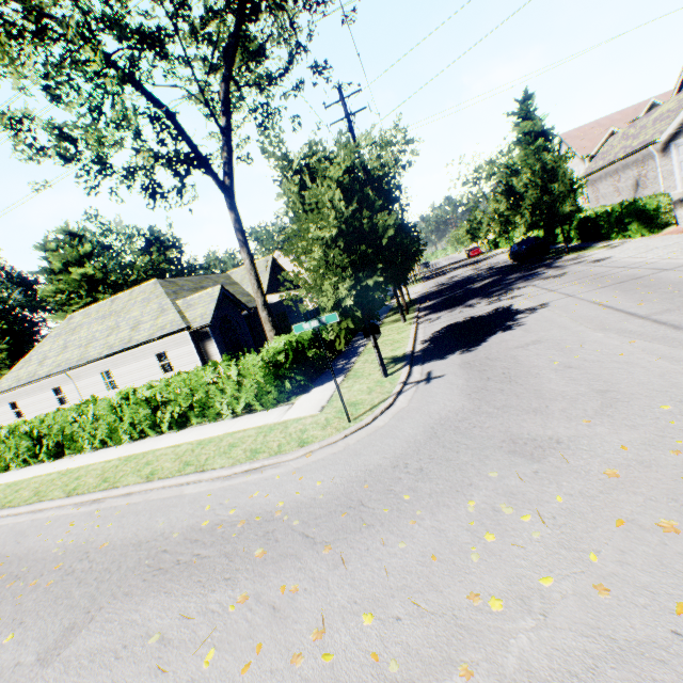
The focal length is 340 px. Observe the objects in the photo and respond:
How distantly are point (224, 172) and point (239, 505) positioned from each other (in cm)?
1468

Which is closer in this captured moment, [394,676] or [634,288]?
[394,676]

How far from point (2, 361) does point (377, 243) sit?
63217 millimetres

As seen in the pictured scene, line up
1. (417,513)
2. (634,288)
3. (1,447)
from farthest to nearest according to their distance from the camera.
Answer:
1. (1,447)
2. (634,288)
3. (417,513)

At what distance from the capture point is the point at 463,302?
17.5 m

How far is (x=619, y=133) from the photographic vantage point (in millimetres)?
27641

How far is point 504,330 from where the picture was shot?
10312 mm

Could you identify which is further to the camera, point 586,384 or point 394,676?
point 586,384

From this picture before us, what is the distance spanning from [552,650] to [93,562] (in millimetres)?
6335

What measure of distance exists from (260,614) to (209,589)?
95cm

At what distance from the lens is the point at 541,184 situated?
68.3 feet

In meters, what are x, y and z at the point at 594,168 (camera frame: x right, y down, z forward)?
(20.75, -14.19, 27.95)

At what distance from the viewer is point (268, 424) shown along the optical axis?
8781mm

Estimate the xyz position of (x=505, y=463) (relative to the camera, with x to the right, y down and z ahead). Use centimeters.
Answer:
(212, 158, 442)

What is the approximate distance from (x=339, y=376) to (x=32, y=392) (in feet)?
90.3

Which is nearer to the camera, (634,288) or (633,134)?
(634,288)

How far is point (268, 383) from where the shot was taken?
9805 mm

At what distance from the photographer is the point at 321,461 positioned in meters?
6.09

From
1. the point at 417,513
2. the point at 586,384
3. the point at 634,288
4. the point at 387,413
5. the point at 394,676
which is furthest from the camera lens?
the point at 634,288

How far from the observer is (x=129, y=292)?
89.4 feet

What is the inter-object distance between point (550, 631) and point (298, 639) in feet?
6.77

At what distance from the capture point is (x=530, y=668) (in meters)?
2.32

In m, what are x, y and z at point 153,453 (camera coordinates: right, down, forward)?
(-5.33, 3.15, 9.66)
